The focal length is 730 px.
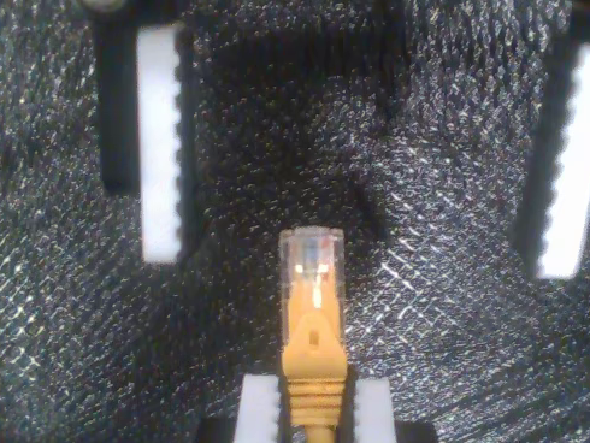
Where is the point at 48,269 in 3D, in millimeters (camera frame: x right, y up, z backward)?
(-145, -28, -441)

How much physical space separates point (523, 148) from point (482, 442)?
0.568 ft

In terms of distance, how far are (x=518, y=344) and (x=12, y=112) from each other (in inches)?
12.80

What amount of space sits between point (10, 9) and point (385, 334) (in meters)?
0.288

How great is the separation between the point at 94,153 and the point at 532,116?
25.5 centimetres

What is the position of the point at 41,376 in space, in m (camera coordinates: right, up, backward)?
(-0.150, -0.092, -0.442)

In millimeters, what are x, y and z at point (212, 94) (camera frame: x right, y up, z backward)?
(-48, 74, -429)

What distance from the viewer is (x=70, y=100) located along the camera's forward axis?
43.5cm

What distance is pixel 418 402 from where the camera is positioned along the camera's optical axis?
427 millimetres

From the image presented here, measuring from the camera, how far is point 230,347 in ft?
1.425

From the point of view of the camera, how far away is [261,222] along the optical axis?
0.432 metres

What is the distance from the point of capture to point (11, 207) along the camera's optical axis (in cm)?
44.1

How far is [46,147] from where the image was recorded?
0.437 m

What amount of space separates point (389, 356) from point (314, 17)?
20.2cm

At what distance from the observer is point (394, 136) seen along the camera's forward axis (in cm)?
42.5

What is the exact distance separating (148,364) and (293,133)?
16.1 centimetres

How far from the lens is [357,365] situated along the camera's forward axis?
1.407ft

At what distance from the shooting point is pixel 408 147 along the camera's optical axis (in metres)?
0.425
